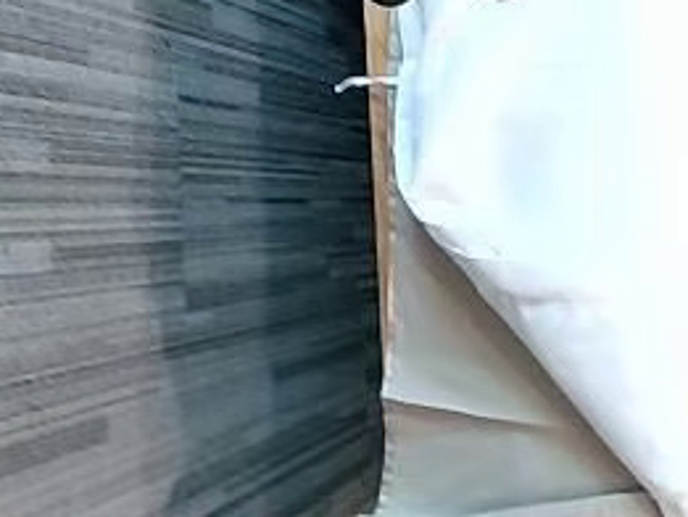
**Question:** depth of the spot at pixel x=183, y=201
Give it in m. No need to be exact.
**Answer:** I'd say 0.96 m.

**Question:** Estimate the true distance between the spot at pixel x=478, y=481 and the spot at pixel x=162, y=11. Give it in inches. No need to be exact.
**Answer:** About 23 in, straight-line.

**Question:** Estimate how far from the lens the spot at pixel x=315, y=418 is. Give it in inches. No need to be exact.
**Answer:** It's about 47 in away.

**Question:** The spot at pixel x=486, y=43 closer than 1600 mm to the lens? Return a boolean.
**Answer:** true

